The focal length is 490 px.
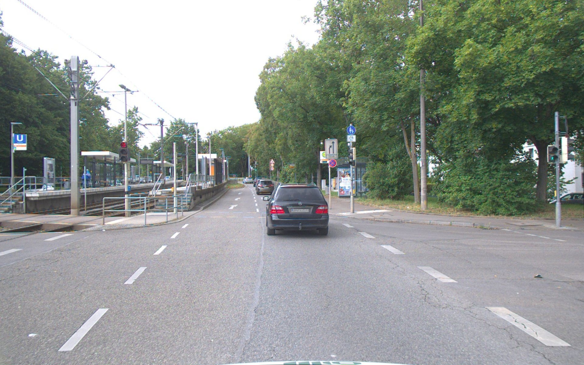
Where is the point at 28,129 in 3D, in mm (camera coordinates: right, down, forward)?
(-29115, -5206, 53276)

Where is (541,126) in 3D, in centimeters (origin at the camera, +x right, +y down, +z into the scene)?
(968, -199, 1943)

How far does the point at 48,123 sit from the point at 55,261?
50.2 metres

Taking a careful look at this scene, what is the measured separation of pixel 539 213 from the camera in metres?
20.6

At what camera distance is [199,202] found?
29798 mm

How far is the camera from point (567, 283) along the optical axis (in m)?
7.50

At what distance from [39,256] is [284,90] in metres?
32.2

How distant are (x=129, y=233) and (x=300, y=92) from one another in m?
29.2

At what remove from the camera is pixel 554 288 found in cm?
718

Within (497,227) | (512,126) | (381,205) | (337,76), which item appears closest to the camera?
(497,227)

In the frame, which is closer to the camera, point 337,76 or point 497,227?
point 497,227

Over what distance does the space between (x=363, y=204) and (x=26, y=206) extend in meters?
18.9

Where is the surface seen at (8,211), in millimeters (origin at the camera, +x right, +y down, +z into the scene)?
(-15106, 1611, 25784)

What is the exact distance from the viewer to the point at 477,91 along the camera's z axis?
17815mm

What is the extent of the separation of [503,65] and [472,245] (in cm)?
812

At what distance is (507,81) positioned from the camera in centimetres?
1724

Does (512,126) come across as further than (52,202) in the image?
No

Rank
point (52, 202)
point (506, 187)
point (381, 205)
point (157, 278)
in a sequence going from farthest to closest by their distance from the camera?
point (52, 202), point (381, 205), point (506, 187), point (157, 278)

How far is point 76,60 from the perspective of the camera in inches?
971

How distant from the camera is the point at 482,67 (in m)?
17.0

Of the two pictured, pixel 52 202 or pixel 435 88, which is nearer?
pixel 435 88

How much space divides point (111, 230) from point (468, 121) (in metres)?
13.6

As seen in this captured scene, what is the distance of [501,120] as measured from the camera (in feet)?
61.1
